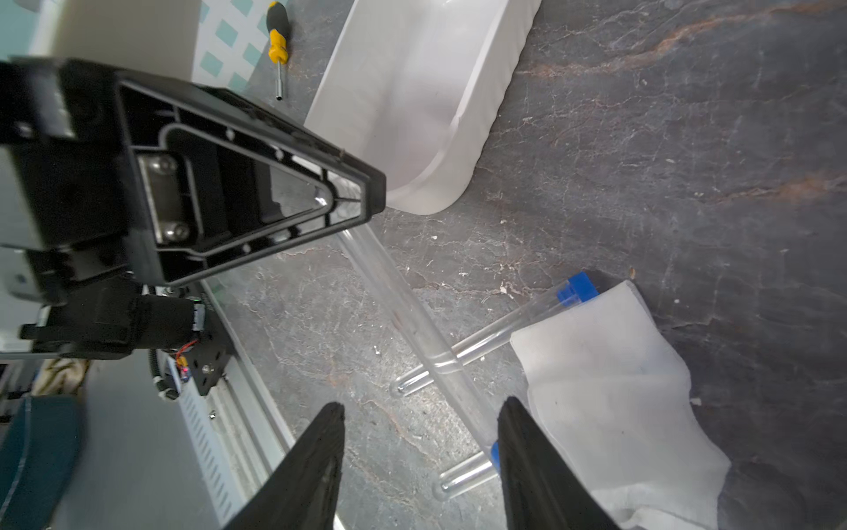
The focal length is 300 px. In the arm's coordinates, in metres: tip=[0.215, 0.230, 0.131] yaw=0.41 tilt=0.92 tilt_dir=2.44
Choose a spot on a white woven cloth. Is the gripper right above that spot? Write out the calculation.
White woven cloth: at (605, 390)
Going straight down, the gripper lands at: (511, 396)
Offset right in the image ≈ 0.053 m
Offset up in the image ≈ 0.006 m
Image right, in the arm's axes = (cos(yaw), sin(yaw)) = (cos(0.41), sin(0.41)) = (0.917, 0.399)
Image up, in the arm's axes = (-sin(yaw), cos(yaw)) = (-0.399, 0.917)
Move = offset right * image right + offset up * image up = 0.053 * (0.917, 0.399) + 0.006 * (-0.399, 0.917) = (0.046, 0.027) m
New position = tip + move = (0.215, 0.230) + (0.046, 0.027) = (0.261, 0.257) m
Length of the move = sqrt(0.046^2 + 0.027^2) = 0.053 m
Lined up (within 0.02 m)? 0.053 >= 0.02, so no
